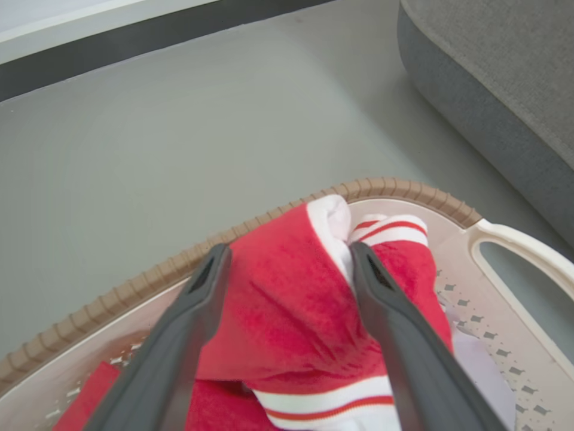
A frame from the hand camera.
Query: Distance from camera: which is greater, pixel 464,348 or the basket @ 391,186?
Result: pixel 464,348
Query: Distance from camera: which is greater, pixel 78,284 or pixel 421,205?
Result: pixel 78,284
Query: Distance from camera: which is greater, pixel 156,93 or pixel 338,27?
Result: pixel 338,27
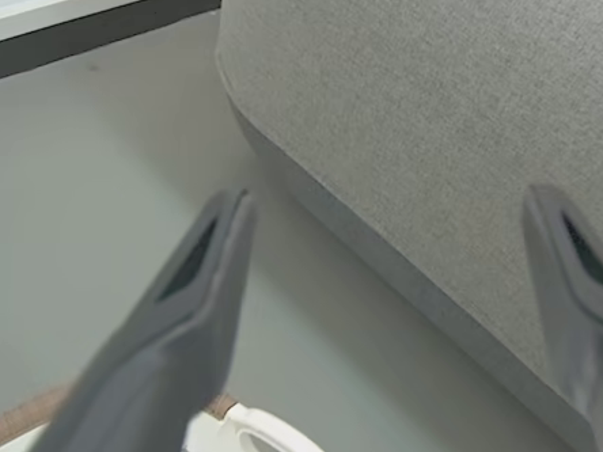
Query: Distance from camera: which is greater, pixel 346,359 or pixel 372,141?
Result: pixel 346,359
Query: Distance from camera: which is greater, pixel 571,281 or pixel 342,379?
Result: pixel 342,379
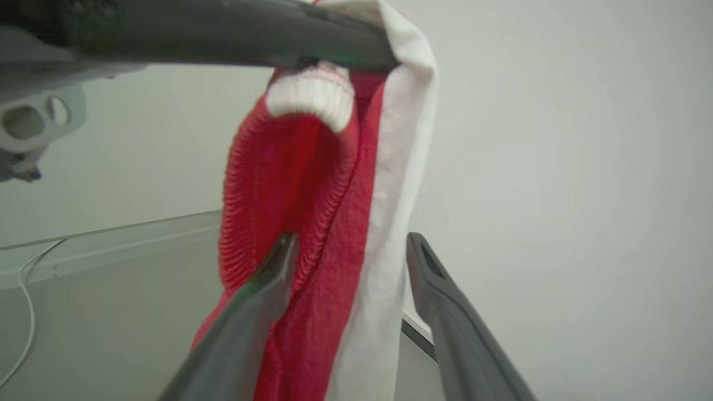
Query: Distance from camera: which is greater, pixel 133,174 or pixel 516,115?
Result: pixel 133,174
